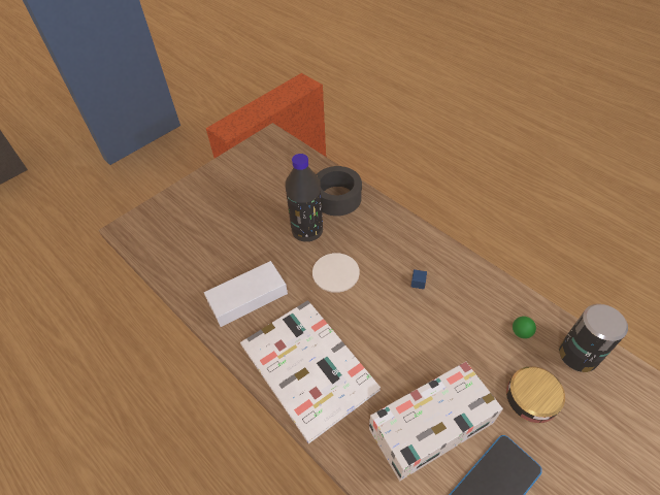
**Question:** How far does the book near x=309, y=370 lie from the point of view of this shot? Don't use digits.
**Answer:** Eighty-five centimetres.

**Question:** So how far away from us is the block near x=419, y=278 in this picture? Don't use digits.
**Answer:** Ninety-four centimetres.

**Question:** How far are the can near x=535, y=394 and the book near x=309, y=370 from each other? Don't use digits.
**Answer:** Thirty-seven centimetres.

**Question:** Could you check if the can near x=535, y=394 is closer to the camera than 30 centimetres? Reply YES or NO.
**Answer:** NO.

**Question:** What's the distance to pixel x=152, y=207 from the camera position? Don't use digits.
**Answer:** One hundred twelve centimetres.

